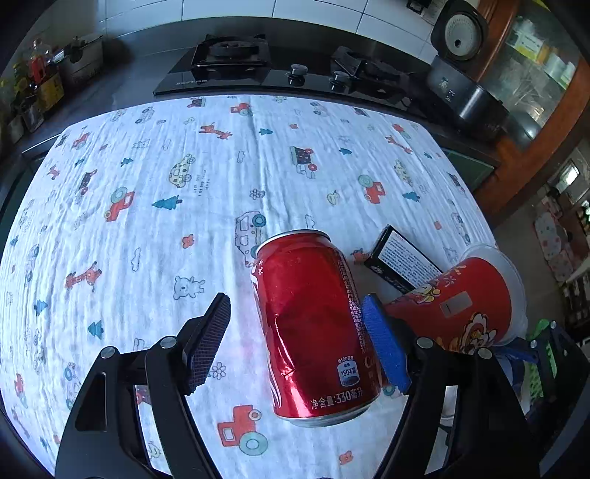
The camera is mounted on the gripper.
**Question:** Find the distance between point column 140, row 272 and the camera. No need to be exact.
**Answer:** roughly 0.16 meters

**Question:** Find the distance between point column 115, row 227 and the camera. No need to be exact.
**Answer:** roughly 0.17 meters

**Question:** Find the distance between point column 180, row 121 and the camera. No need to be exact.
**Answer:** roughly 0.26 meters

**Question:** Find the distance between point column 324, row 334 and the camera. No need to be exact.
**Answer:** roughly 0.10 meters

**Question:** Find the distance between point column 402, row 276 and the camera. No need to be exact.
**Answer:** roughly 0.18 meters

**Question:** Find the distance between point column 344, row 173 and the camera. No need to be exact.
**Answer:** roughly 0.26 meters

